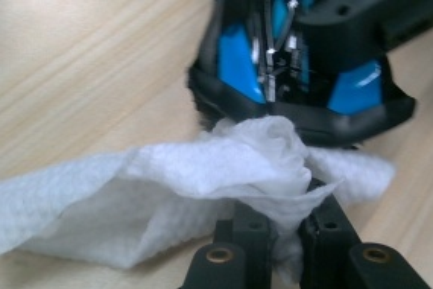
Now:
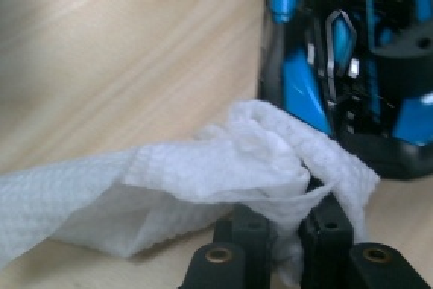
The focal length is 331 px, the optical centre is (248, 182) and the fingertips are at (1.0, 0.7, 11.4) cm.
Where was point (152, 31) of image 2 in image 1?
[100, 10]
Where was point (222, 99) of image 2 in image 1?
[169, 78]
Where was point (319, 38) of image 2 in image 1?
[257, 13]
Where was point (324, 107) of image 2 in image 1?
[259, 79]
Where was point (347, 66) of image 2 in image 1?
[283, 41]
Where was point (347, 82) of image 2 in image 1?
[283, 57]
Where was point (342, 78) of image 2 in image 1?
[278, 53]
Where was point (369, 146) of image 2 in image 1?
[301, 116]
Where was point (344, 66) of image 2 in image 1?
[281, 41]
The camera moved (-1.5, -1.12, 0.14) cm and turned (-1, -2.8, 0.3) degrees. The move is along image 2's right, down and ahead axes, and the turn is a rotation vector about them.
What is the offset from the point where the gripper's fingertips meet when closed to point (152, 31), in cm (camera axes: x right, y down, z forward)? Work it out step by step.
Same point in image 1: (100, 10)
Lens distortion: small
Corrected for the turn = (100, 10) rotated by (1, 2.8, -0.3) degrees = (117, 7)
Shift in x = 117 − 152 = -35 px
Pixels from centre = 117 − 248 = -131 px
Depth = (focal length × move right − pixels from centre × move ahead) / shift = (331 × (-1.5) − (-131) × 0.14) / (-35) = (-496.5 − (-18.34)) / (-35) = -478.16 / (-35) = 13.7 cm
Right of the camera = (x − centre x) × depth / focal length = (152 − 248) × 13.7 / 331 = -4.0 cm
Down from the camera = (y − centre y) × depth / focal length = (31 − 182) × 13.7 / 331 = -6.2 cm
Offset = (right, down, depth) − fingertips = (-4.0, -6.2, 13.7) − (1.0, 0.7, 11.4) = (-5.0, -6.9, 2.3) cm
Between the fingers? no
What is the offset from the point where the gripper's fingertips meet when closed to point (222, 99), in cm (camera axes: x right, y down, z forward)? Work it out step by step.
Same point in image 1: (169, 78)
Lens distortion: small
Corrected for the turn = (169, 78) rotated by (1, 2.8, -0.3) degrees = (185, 73)
Shift in x = 185 − 222 = -37 px
Pixels from centre = 185 − 248 = -63 px
Depth = (focal length × move right − pixels from centre × move ahead) / shift = (331 × (-1.5) − (-63) × 0.14) / (-37) = (-496.5 − (-8.82)) / (-37) = -487.68 / (-37) = 13.2 cm
Right of the camera = (x − centre x) × depth / focal length = (222 − 248) × 13.2 / 331 = -1.0 cm
Down from the camera = (y − centre y) × depth / focal length = (99 − 182) × 13.2 / 331 = -3.3 cm
Offset = (right, down, depth) − fingertips = (-1.0, -3.3, 13.2) − (1.0, 0.7, 11.4) = (-2.0, -4.0, 1.8) cm
Between the fingers? no
